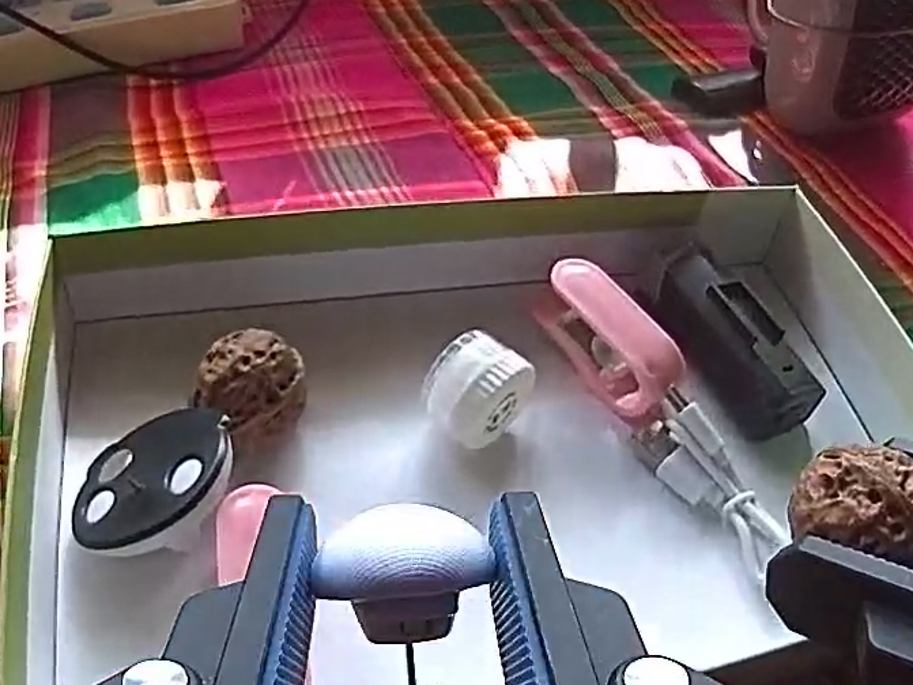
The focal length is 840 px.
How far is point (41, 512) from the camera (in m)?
0.181
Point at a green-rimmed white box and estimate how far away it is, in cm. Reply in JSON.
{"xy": [399, 224], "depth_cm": 24.4}
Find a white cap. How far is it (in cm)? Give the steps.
Location: (479, 386)
Edges: (446, 437), (504, 346)
Size in pixels = √((504 − 446)² + (437 − 346)²) = 108 px
True size ≈ 2.7 cm
Distance = focal length × true size ÷ size in pixels = 840 × 2.7 ÷ 108 = 21.0 cm
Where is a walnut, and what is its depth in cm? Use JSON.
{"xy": [866, 496], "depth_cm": 12.3}
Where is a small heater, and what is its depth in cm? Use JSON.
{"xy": [863, 12], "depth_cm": 30.2}
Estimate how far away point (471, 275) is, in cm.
26.1
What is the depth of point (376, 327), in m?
0.251
